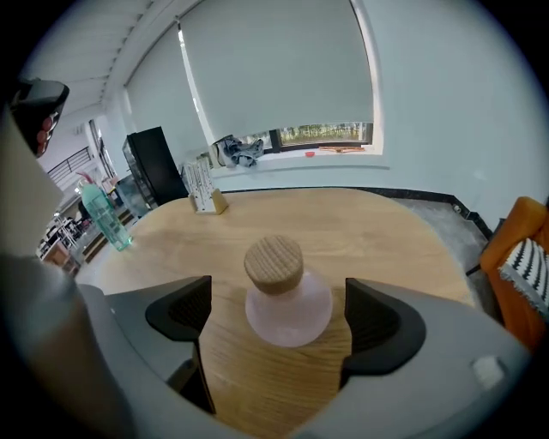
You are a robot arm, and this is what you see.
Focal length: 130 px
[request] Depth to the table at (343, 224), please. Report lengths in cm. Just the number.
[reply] 20.8
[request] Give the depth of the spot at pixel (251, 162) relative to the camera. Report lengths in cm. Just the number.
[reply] 106.3
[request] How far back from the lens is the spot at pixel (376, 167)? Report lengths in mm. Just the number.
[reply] 852
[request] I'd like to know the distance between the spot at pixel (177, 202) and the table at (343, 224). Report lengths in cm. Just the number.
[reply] 59.4
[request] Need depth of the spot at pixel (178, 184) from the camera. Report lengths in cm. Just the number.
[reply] 132.6
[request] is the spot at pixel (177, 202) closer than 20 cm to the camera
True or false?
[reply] False
